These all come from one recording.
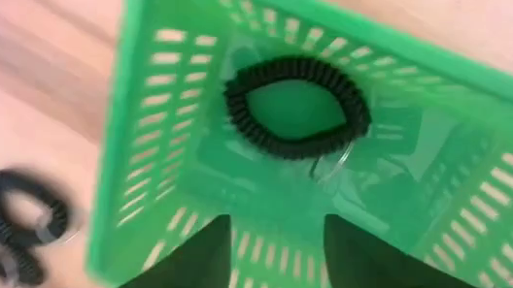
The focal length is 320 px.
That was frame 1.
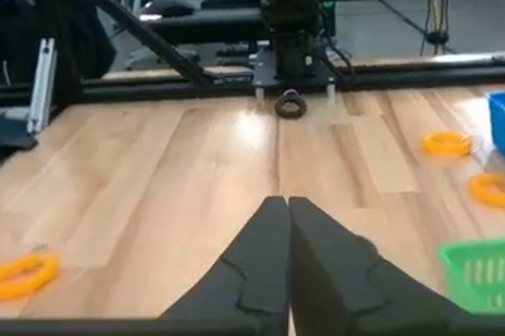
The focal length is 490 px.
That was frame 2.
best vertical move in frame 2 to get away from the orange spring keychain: up
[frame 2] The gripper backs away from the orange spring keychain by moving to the right.
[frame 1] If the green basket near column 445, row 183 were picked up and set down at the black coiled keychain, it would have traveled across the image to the left.
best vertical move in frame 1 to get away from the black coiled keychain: down
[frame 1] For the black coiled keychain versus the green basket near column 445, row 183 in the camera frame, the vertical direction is up.
